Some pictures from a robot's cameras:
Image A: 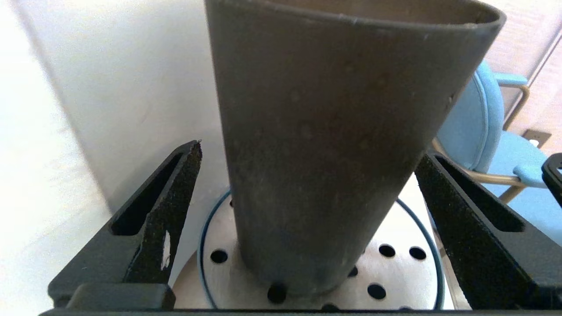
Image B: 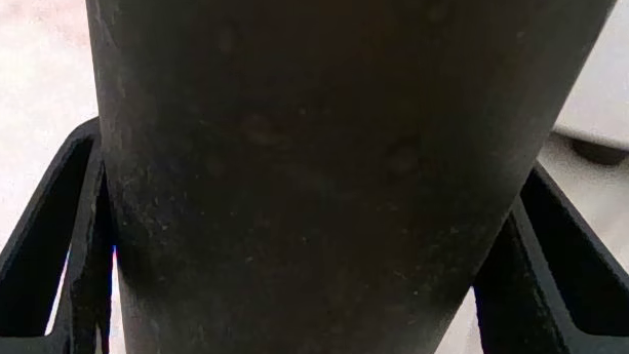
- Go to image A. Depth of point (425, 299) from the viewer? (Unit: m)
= 0.144
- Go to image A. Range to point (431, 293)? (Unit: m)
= 0.145
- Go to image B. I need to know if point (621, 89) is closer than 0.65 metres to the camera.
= Yes.
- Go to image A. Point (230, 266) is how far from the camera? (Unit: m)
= 0.164
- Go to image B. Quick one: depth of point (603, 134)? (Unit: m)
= 0.299
